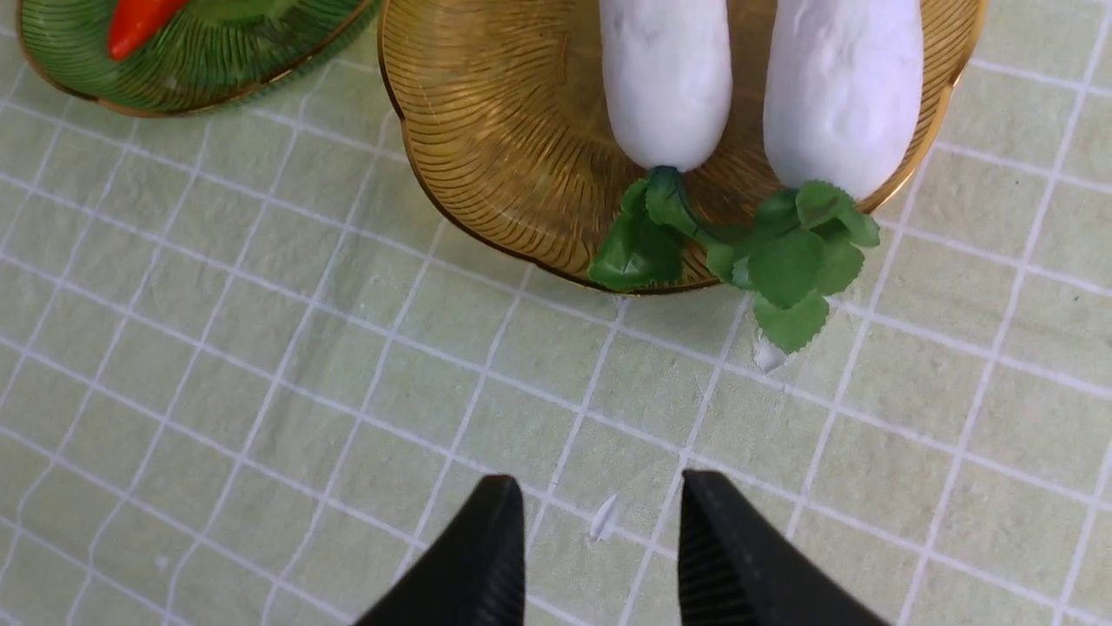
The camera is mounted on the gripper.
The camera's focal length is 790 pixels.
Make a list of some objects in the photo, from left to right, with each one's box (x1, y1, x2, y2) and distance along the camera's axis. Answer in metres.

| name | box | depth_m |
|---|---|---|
| green glass bowl | [17, 0, 380, 117] | 0.430 |
| amber glass bowl | [379, 0, 988, 284] | 0.383 |
| green leaf sprig | [588, 167, 880, 354] | 0.267 |
| white radish | [599, 0, 732, 172] | 0.312 |
| white radish | [764, 0, 924, 200] | 0.280 |

